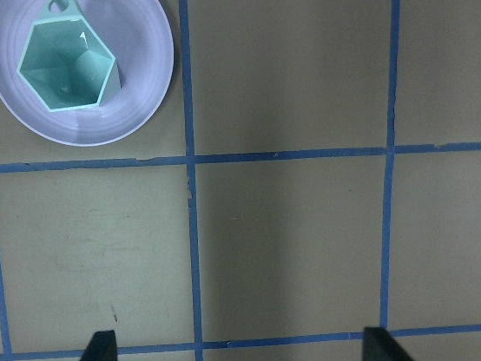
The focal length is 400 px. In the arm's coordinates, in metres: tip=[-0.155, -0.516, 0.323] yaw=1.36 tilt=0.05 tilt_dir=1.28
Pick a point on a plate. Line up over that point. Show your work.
Plate: pixel (125, 13)
Going straight down, the gripper lands at: (205, 209)
Offset right in the image: about -0.084 m
Offset up in the image: about 0.222 m
Image right, in the arm's axes = (cos(yaw), sin(yaw)) = (cos(1.36), sin(1.36)) = (0.209, 0.978)
Image up, in the arm's axes = (-sin(yaw), cos(yaw)) = (-0.978, 0.209)
Move = offset right * image right + offset up * image up = -0.084 * (0.209, 0.978) + 0.222 * (-0.978, 0.209) = (-0.235, -0.036) m
Target = tip + move = (-0.155, -0.516) + (-0.235, -0.036) = (-0.390, -0.552) m
Length of the move = sqrt((-0.235)^2 + (-0.036)^2) = 0.238 m
Already lined up (within 0.02 m)? 0.238 >= 0.02, so no
